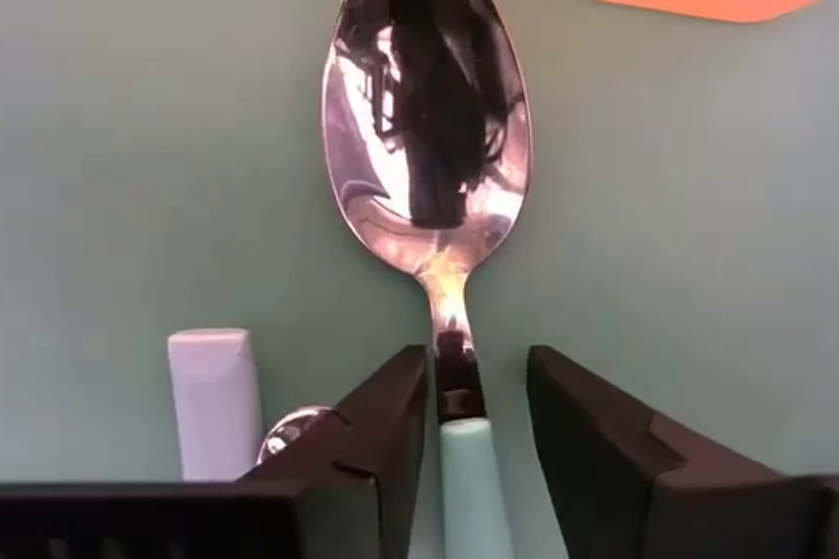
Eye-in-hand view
To grasp the teal-handled spoon @ (428, 119), the jaws have to slide left.
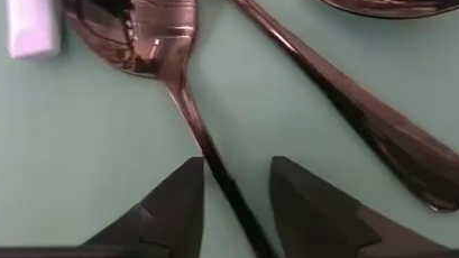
To grasp the dark spoon @ (128, 10), the jaws have to slide left.
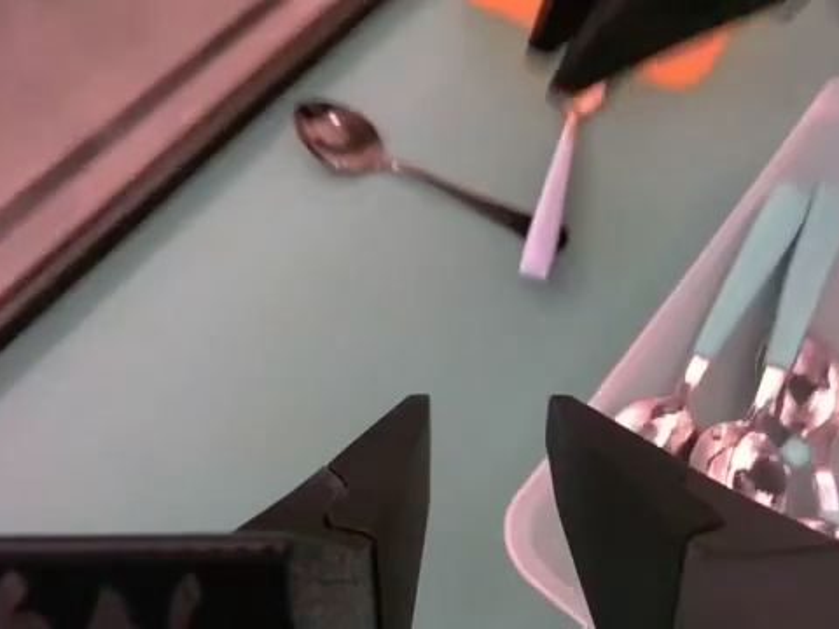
To grasp the dark spoon @ (346, 140), the jaws have to slide left.
